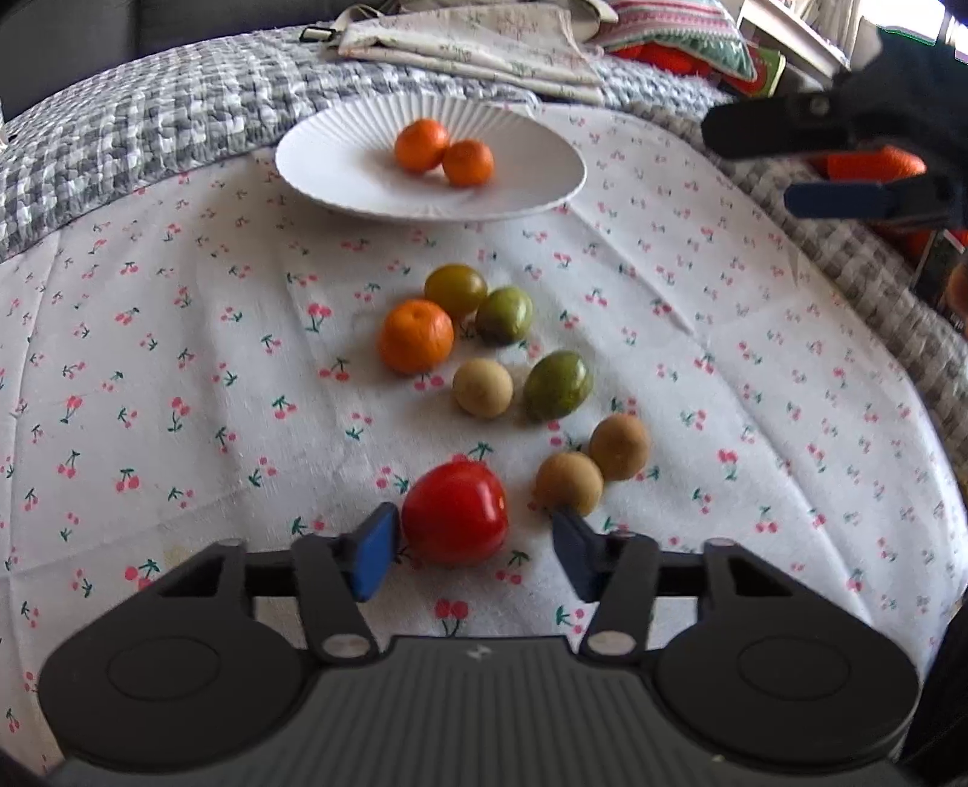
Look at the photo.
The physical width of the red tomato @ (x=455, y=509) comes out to 34 millimetres.
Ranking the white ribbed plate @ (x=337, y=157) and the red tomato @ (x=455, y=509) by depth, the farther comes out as the white ribbed plate.
